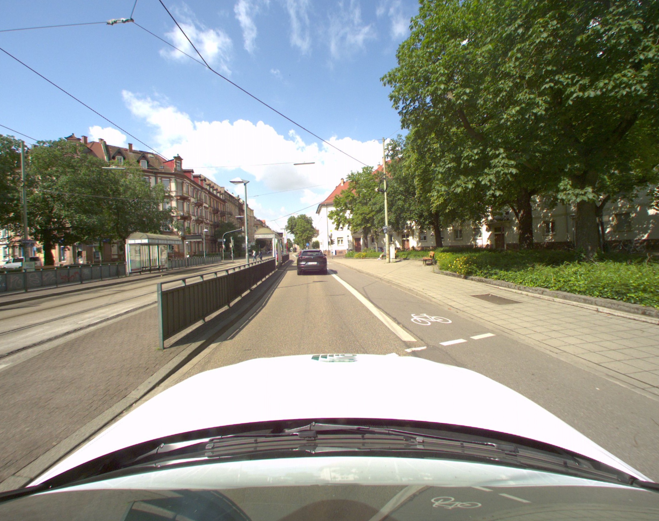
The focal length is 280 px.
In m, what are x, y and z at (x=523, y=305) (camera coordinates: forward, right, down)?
(6.68, 4.64, 1.05)

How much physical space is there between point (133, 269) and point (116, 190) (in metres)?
16.3

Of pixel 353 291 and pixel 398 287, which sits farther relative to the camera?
pixel 398 287

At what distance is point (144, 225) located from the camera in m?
33.8

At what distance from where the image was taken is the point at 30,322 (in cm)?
656

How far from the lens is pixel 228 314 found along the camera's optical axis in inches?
247

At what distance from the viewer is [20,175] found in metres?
22.9

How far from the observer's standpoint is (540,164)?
759cm

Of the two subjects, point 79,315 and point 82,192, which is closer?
point 79,315

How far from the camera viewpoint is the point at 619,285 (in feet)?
18.9

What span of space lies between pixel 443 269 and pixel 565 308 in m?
6.60

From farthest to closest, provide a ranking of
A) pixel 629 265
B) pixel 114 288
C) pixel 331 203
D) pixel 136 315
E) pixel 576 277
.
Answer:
pixel 331 203, pixel 114 288, pixel 629 265, pixel 576 277, pixel 136 315

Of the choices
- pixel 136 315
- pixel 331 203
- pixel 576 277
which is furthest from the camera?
pixel 331 203

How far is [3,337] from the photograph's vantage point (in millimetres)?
5354

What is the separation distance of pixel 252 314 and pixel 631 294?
26.1ft

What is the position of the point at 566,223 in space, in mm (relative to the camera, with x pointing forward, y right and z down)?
(30075, 25902, -3979)

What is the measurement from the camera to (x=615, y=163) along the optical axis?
282 inches

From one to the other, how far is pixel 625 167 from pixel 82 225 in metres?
35.1

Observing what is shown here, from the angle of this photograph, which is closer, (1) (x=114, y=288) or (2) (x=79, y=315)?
(2) (x=79, y=315)

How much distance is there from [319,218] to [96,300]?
57.9 m

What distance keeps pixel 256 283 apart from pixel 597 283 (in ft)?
33.6

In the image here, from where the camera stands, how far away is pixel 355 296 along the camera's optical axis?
8795 millimetres

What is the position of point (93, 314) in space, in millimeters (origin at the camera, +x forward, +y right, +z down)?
(7083, -5951, 1348)
